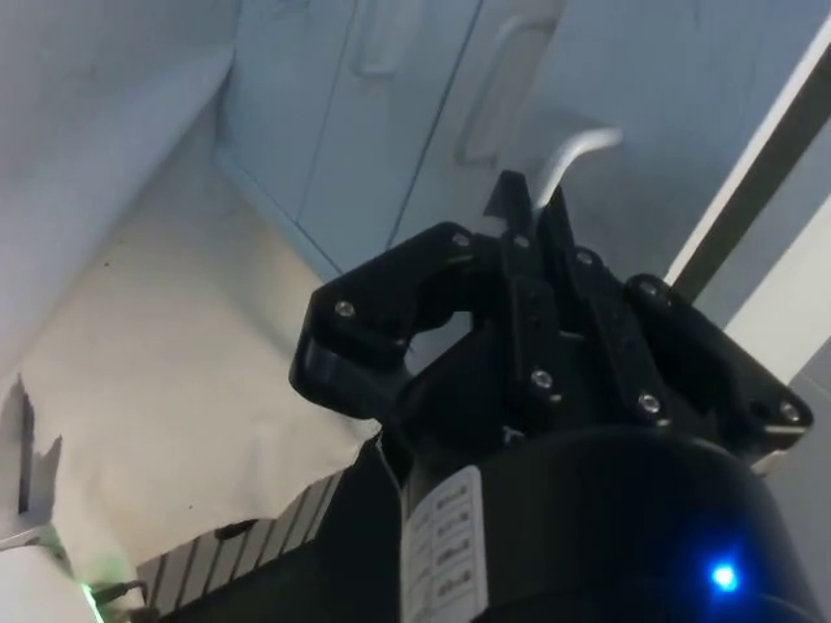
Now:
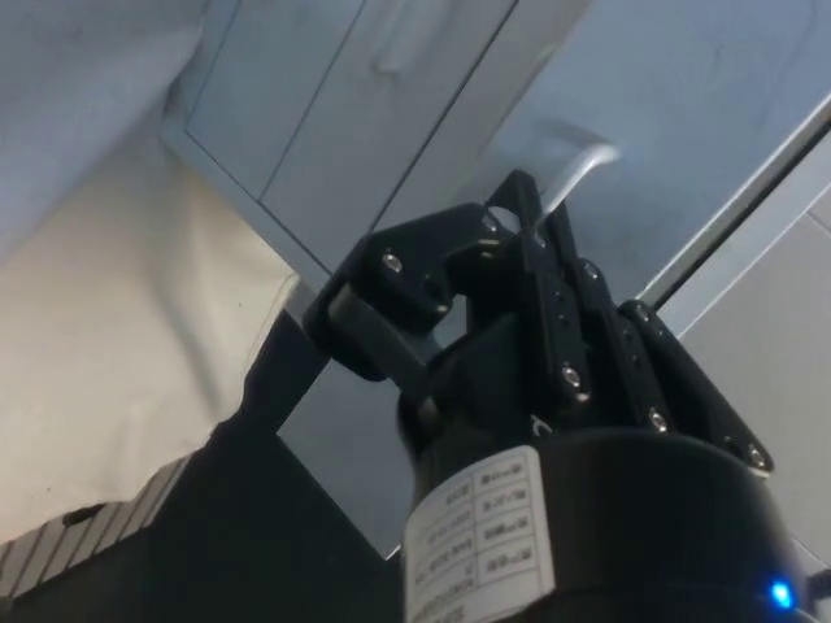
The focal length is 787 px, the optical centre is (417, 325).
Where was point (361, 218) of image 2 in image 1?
[381, 233]
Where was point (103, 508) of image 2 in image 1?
[255, 523]
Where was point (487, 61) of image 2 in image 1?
[473, 44]
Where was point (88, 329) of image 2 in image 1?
[190, 355]
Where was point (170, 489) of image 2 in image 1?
[326, 506]
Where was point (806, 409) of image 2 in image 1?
out of view
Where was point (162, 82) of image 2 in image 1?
[193, 110]
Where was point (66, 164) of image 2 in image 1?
[107, 200]
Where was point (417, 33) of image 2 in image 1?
[406, 24]
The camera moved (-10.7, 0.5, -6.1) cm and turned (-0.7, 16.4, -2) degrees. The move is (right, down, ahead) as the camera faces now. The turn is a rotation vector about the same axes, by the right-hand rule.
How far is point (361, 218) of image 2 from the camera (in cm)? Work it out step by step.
Match in image 1: (381, 233)
Lens distortion: small
Corrected for the turn = (381, 233) rotated by (0.7, -16.4, 2) degrees = (149, 212)
Disparity in x = 149 - 361 = -212 px
Pixels from centre = 149 - 417 = -268 px
Depth = (focal length * move right - pixels from centre * move ahead) / disparity = (787 * (-10.7) - (-268) * (-6.1)) / (-212) = (-8420.9 - 1634.8) / (-212) = -10055.7 / (-212) = 47.4 cm
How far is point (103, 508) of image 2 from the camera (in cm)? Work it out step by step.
Match in image 1: (255, 523)
Lens distortion: small
Corrected for the turn = (255, 523) rotated by (0.7, -16.4, 2) degrees = (-9, 523)
Disparity in x = -9 - 103 = -112 px
Pixels from centre = -9 - 417 = -426 px
Depth = (focal length * move right - pixels from centre * move ahead) / disparity = (787 * (-10.7) - (-426) * (-6.1)) / (-112) = (-8420.9 - 2598.6) / (-112) = -11019.5 / (-112) = 98.4 cm
